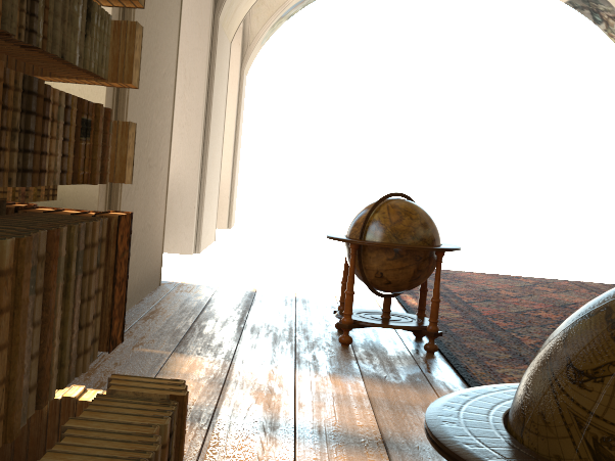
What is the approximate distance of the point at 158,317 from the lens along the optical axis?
29.4ft

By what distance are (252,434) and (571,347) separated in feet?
11.6

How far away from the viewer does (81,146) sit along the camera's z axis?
3.08 m

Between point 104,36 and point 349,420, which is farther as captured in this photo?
point 349,420

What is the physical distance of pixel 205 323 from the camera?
887cm

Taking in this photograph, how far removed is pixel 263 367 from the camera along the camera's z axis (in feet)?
23.3

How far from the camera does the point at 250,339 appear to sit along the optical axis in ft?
26.9

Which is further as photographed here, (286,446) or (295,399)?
(295,399)

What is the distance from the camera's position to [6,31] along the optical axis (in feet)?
7.88

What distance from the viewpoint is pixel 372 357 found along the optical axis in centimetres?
793

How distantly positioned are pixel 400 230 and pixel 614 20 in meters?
18.3

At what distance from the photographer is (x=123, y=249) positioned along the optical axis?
385 cm

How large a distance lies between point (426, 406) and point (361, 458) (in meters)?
1.43

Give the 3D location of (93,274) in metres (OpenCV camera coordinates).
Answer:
(-0.81, 0.17, 3.39)

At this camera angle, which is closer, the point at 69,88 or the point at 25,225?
the point at 25,225

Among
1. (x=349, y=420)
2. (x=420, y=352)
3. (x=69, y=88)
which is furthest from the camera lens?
(x=420, y=352)

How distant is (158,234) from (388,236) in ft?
12.1

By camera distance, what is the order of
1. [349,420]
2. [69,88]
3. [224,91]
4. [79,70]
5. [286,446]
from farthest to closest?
1. [224,91]
2. [69,88]
3. [349,420]
4. [286,446]
5. [79,70]

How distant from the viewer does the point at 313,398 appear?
6.27 meters

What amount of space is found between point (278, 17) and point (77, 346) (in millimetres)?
21238

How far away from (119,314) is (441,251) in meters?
4.86

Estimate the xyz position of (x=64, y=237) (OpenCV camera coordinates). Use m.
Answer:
(-0.80, 0.02, 2.96)

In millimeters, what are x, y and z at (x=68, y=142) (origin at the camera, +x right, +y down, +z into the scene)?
(-780, -287, 2923)
